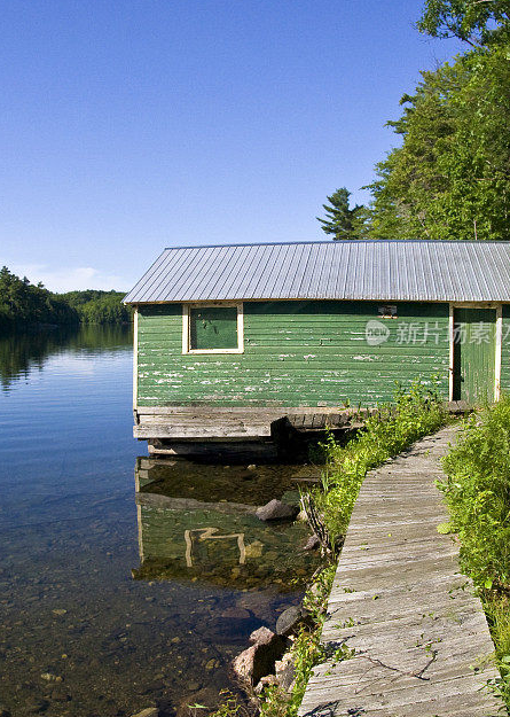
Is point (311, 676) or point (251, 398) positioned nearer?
point (311, 676)

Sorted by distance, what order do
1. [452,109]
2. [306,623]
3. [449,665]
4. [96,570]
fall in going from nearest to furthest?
[449,665] < [306,623] < [96,570] < [452,109]

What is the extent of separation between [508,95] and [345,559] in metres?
17.4

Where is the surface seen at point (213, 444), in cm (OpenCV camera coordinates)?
(-99, 204, 1553)

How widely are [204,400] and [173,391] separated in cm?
79

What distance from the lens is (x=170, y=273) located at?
53.6 ft

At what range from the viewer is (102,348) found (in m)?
61.5

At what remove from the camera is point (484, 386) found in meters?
14.8

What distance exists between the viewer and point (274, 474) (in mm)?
14911

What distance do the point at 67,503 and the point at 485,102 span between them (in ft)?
53.0

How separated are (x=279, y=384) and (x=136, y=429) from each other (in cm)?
347

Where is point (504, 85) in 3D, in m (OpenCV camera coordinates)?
(6.88, -7.52, 17.86)

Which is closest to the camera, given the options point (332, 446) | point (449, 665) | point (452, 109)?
point (449, 665)

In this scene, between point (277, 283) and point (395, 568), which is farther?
point (277, 283)

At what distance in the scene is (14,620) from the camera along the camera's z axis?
7883 millimetres

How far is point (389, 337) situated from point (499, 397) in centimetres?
271

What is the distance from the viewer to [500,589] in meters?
5.11

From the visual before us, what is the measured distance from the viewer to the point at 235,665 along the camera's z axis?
663 centimetres

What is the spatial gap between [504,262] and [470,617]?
12528 millimetres

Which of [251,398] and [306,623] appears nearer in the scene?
[306,623]

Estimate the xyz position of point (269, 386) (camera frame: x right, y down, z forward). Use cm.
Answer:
(34, 63, 1521)

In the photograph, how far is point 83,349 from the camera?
59.8 metres

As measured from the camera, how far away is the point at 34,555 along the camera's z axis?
10.1m
